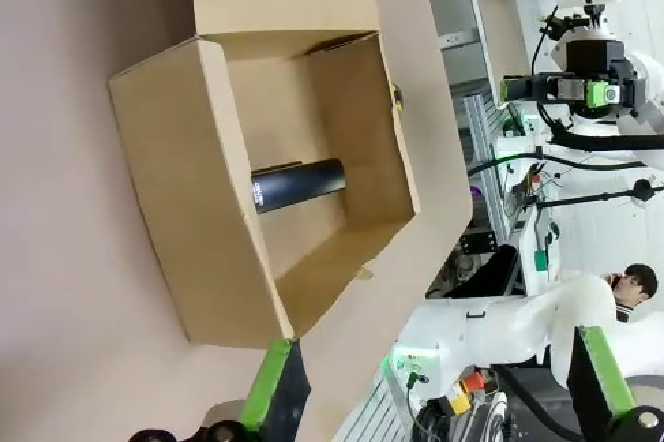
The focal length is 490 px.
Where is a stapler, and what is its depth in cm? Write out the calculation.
Pixel: (299, 184)
Edge pixels: (294, 162), (302, 202)
Apparent size = sqrt((302 - 294)**2 + (202 - 162)**2) = 41 px
Real size ~ 3.1 cm
Depth = focal length * real size / apparent size = 490 * 3.1 / 41 = 37.0 cm
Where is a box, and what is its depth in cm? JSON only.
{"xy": [225, 242], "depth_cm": 26.3}
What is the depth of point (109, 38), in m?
0.265
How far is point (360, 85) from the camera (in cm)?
45.8
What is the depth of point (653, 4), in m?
2.578
